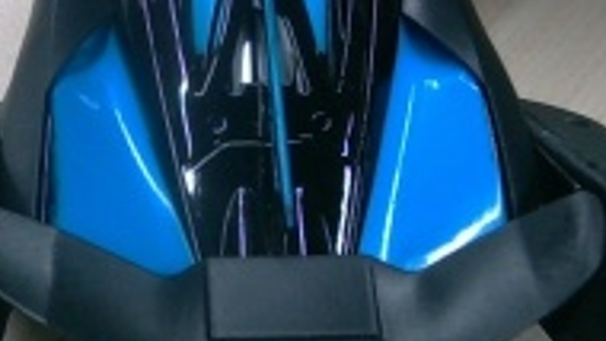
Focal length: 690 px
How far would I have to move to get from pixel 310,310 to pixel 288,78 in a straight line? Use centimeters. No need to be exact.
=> approximately 3 cm
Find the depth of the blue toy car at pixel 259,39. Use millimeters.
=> approximately 78 mm
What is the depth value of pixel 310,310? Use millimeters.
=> approximately 66 mm
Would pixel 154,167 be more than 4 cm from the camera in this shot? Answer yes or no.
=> yes
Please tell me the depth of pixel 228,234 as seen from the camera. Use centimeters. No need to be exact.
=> approximately 7 cm
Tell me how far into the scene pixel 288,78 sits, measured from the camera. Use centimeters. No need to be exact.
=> approximately 8 cm
